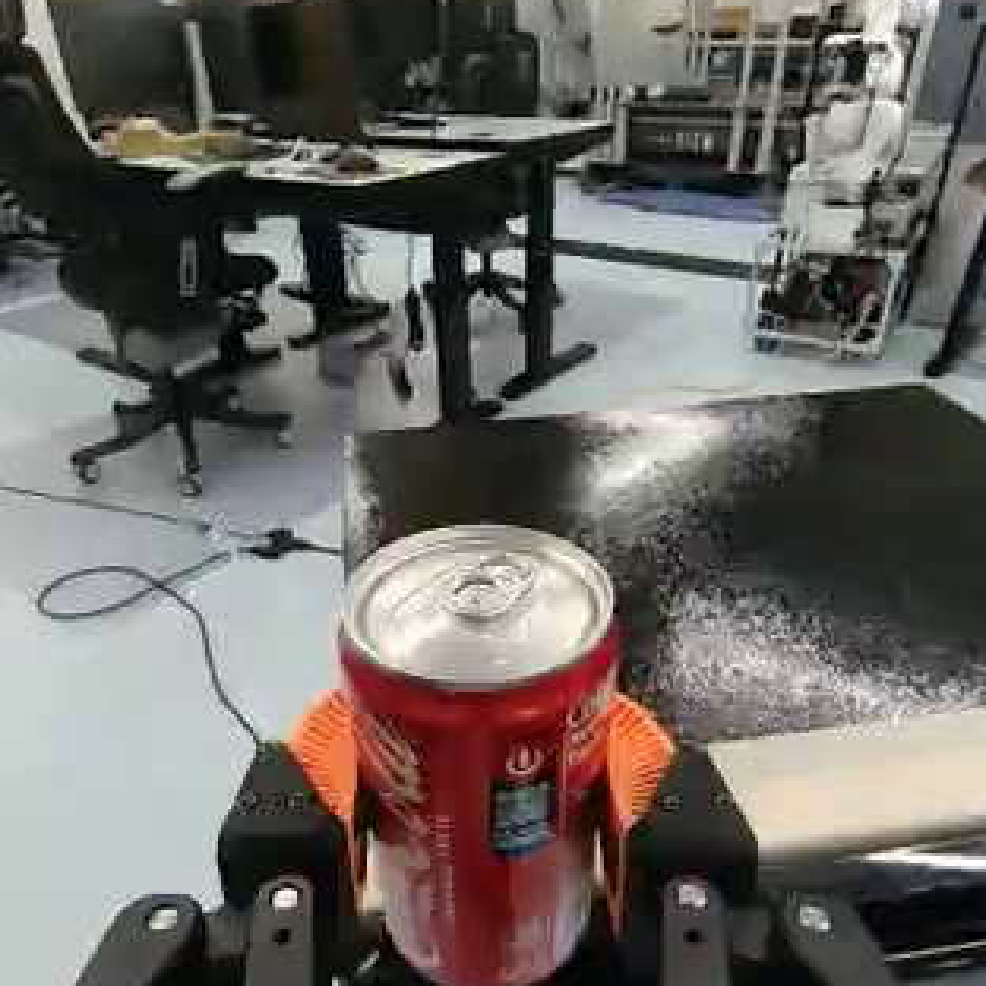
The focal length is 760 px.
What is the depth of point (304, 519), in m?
2.01
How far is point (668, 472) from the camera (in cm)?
52.1
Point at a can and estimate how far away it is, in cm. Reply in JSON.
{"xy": [478, 627], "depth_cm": 14.8}
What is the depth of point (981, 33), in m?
2.56
